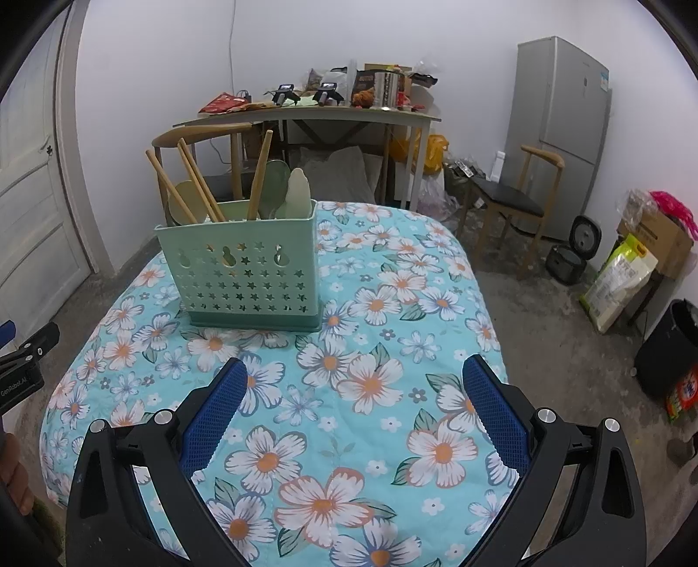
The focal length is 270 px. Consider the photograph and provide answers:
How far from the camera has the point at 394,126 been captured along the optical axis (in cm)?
171.4

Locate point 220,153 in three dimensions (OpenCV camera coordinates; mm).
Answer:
(-1086, -1064, 1751)

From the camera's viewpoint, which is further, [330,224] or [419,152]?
[419,152]

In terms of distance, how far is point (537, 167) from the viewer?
4.645ft

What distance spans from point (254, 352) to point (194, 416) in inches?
8.99

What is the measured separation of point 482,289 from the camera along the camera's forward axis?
3.935 ft

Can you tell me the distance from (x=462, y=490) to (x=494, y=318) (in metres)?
1.027

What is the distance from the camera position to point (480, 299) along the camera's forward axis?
38.2 cm

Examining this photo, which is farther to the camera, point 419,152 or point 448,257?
point 419,152

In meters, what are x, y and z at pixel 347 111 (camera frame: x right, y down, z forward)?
(-0.033, -0.659, 0.855)

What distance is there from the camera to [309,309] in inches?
11.69

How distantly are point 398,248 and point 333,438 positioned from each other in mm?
324

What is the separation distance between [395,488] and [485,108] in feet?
8.095

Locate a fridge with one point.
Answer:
(563, 131)

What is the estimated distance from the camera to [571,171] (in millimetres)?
1353

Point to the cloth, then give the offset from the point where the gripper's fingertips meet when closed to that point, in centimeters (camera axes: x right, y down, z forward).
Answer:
(349, 436), offset (-0.7, 9.6, 8.2)

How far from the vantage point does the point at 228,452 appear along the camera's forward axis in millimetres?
186

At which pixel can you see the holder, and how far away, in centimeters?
(244, 271), 26.1 centimeters

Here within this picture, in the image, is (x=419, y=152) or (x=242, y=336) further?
(x=419, y=152)

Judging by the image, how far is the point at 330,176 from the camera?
1445 millimetres
